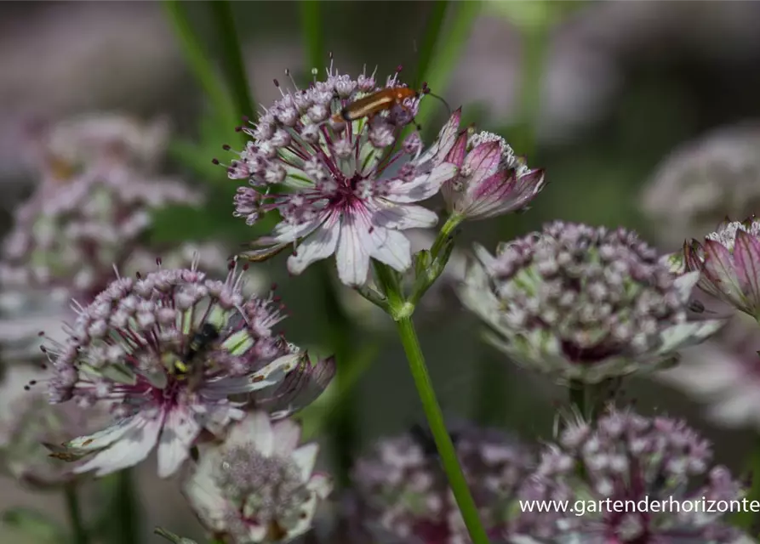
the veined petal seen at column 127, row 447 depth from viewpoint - 7.7 inches
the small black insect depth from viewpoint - 7.7 inches
